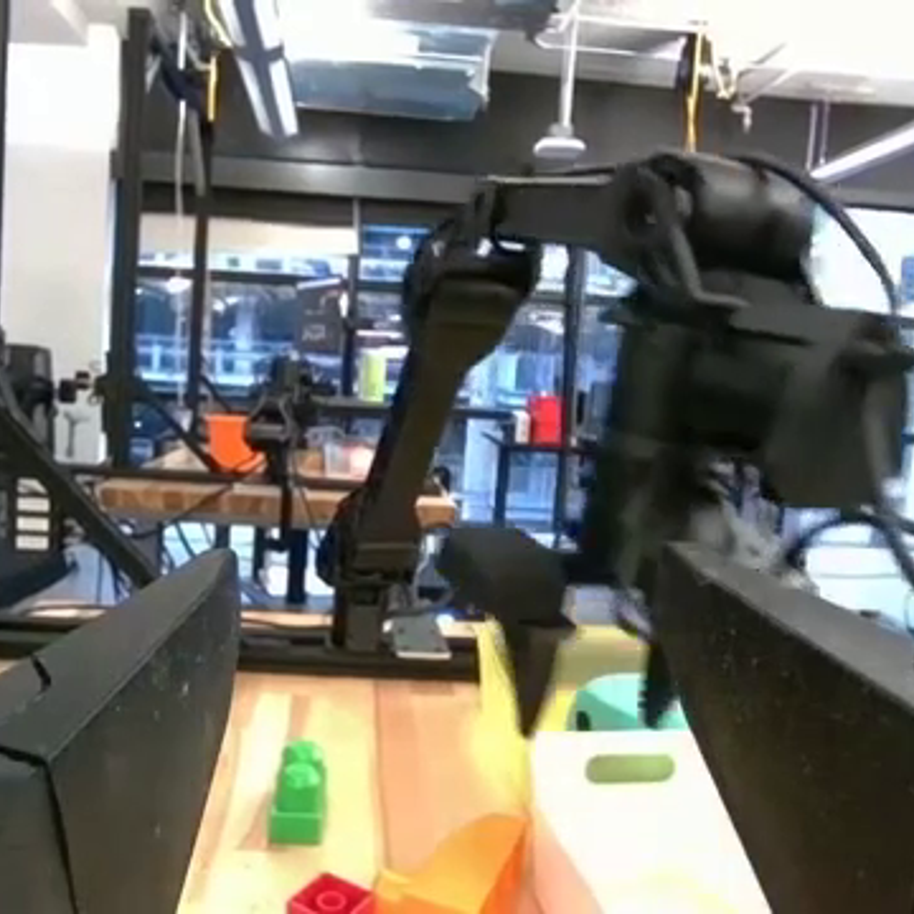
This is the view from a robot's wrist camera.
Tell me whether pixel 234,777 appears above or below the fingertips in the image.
Below
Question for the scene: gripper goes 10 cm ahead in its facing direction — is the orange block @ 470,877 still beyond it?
Yes
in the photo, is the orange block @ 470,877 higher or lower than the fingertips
Lower
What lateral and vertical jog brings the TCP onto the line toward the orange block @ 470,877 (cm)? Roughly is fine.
Right by 3 cm, down by 29 cm
